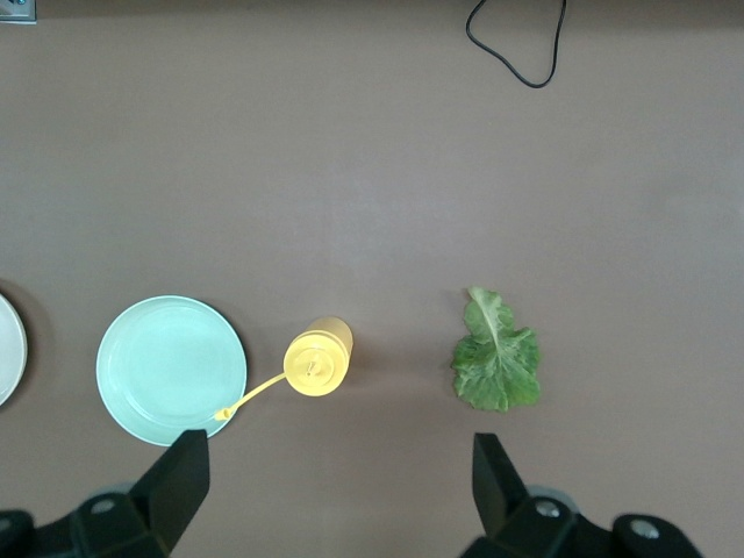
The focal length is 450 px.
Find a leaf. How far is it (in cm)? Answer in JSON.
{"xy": [494, 363], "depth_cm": 58.5}
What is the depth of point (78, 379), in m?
0.61
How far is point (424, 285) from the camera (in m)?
0.60
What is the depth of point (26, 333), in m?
0.61
